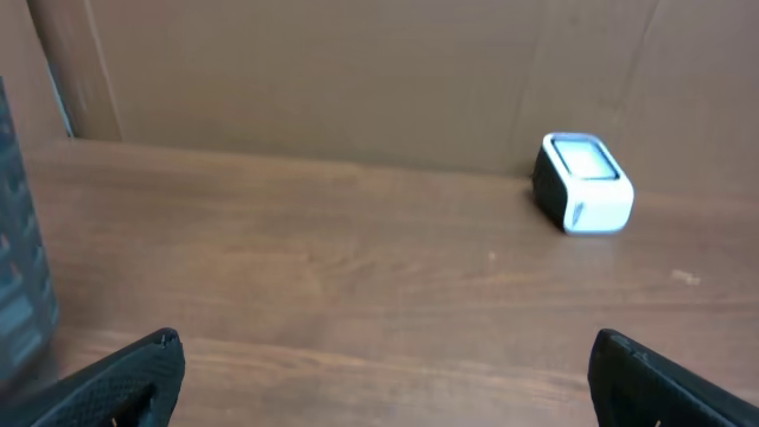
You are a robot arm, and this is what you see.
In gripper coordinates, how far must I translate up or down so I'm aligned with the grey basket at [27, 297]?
70 millimetres down
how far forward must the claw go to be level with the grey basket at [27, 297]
109 millimetres
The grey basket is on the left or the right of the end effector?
left
